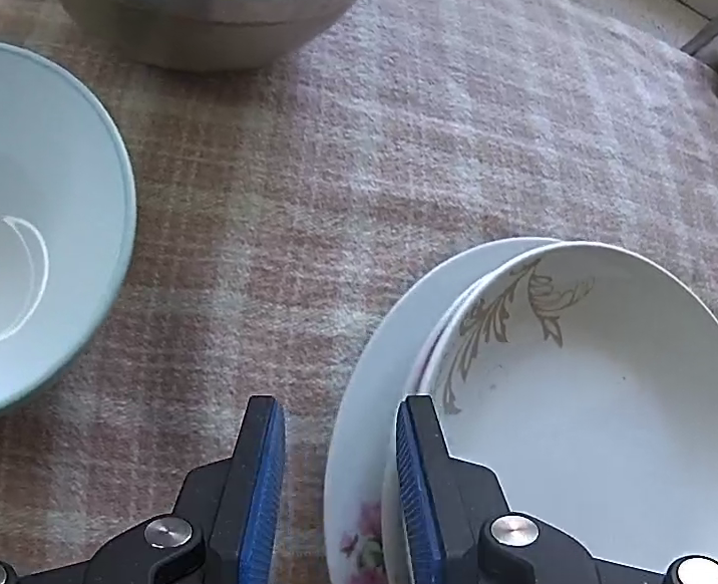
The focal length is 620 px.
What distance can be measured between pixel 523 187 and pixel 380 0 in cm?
12.0

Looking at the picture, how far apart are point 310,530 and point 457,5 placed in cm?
27.6

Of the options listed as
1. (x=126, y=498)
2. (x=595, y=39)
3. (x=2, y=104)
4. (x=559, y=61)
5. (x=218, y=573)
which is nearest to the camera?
(x=218, y=573)

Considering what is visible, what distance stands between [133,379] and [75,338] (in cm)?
6.0

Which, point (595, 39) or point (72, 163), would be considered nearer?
point (72, 163)

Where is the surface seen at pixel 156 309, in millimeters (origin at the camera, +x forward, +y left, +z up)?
(199, 67, -6)

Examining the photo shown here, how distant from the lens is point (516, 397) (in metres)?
0.208

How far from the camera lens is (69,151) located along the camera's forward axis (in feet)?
0.517

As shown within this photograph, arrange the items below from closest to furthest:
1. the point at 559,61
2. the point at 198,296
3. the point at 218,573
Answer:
the point at 218,573, the point at 198,296, the point at 559,61

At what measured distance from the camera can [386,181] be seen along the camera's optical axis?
249 millimetres

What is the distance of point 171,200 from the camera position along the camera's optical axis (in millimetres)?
213

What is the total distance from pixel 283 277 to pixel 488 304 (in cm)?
7.4

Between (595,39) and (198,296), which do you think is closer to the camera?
(198,296)

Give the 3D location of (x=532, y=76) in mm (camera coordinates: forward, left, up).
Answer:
(313, -96, 116)

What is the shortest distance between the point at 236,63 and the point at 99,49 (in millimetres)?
65

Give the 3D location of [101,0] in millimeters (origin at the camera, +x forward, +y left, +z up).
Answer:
(166, 81, 91)

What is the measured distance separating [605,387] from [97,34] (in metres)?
0.232

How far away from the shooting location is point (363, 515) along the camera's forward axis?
0.173 meters

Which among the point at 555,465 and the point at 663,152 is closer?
the point at 555,465

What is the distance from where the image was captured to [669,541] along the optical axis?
0.214 meters

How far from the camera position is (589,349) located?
227 millimetres

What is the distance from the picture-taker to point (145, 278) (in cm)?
20.1

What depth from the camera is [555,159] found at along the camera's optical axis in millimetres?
293
